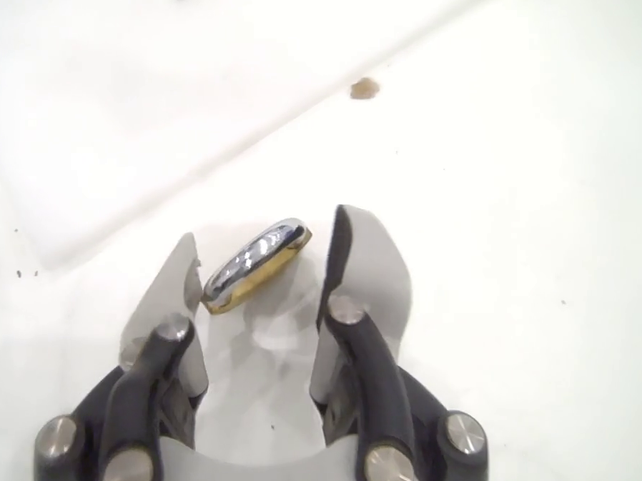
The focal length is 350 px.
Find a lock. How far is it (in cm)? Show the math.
Pixel: (255, 261)
Endpoints: (204, 305), (304, 225)
Size in pixels = √((304 - 204)² + (305 - 225)²) = 128 px
Real size ≈ 4.1 cm
Depth = focal length · real size / size in pixels = 350 · 4.1 / 128 = 11.2 cm
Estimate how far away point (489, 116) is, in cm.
16.3
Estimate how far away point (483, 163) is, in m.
0.16
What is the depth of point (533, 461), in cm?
13.8
